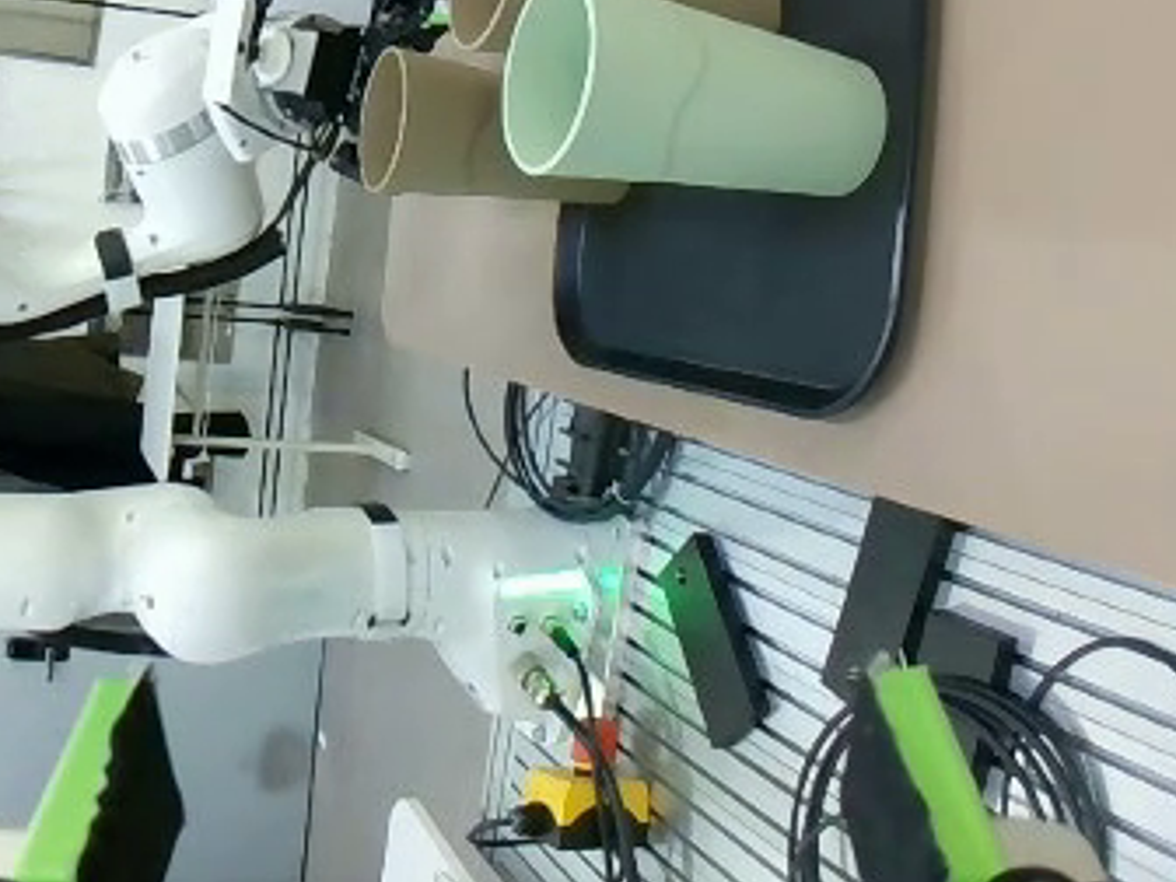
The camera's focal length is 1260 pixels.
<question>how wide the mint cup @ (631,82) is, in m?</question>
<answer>~0.072 meters.</answer>
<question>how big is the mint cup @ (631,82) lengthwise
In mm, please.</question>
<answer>~174 millimeters.</answer>
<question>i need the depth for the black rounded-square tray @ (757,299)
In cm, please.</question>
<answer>~63.1 centimeters.</answer>
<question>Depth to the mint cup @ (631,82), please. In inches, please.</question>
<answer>~18.9 inches.</answer>
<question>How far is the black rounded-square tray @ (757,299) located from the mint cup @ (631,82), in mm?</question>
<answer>~191 millimeters.</answer>
